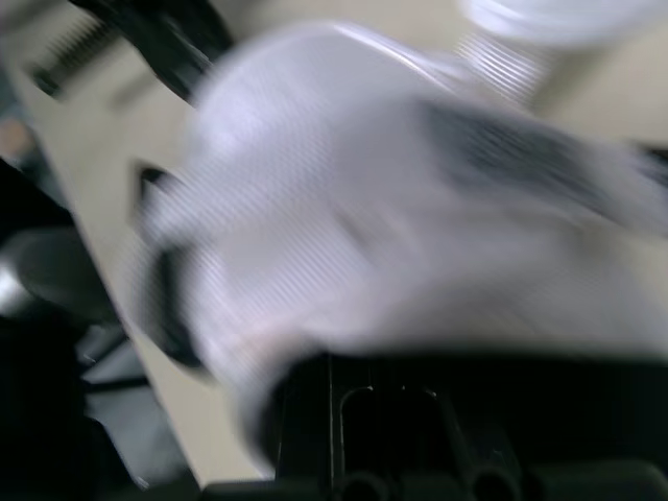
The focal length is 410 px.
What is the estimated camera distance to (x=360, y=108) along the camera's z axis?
0.117 m

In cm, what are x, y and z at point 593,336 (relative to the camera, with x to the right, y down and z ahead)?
(5.8, 1.8, 9.1)

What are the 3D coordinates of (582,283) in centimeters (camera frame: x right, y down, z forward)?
(5.8, 0.7, 9.6)

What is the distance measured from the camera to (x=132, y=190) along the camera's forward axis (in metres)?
0.177

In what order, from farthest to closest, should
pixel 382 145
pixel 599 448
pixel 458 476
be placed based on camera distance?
1. pixel 382 145
2. pixel 599 448
3. pixel 458 476

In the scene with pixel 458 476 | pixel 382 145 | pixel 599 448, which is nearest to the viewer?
pixel 458 476

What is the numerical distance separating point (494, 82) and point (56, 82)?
221 mm

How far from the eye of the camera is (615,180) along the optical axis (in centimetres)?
11.2

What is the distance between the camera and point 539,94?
0.452 ft

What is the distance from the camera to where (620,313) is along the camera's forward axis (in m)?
0.094

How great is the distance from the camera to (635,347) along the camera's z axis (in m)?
0.091

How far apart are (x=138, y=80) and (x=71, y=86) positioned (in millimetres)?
45

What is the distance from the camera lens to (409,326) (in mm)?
88

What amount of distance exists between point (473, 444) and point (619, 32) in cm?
15.0

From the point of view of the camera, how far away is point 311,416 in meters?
0.069

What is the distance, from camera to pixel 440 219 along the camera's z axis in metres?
0.100

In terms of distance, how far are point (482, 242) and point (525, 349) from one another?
26 mm

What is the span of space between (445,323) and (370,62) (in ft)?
0.270

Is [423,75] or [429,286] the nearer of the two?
[429,286]

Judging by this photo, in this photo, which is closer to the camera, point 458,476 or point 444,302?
point 458,476

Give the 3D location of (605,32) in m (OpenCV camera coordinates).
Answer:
(0.093, -0.077, 0.139)

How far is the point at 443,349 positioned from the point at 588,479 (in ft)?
0.116

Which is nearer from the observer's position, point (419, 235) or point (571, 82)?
point (419, 235)
